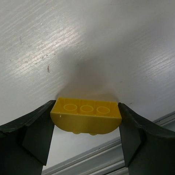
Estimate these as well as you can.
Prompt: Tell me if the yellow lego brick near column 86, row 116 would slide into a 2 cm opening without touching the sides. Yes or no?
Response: No

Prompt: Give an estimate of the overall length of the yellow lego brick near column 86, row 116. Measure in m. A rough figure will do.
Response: 0.06 m

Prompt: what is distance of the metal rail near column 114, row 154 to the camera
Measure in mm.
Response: 194 mm

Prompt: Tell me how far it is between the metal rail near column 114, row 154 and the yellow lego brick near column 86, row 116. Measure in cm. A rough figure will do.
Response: 11 cm

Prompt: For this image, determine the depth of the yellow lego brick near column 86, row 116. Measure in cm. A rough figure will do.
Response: 12 cm

